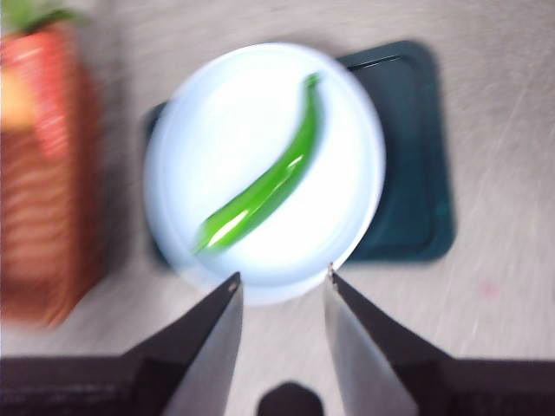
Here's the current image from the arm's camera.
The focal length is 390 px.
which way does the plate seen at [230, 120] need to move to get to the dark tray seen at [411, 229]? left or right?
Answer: Right.
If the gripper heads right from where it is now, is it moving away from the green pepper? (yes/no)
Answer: Yes.
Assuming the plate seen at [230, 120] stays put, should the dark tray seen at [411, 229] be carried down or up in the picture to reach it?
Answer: Up.
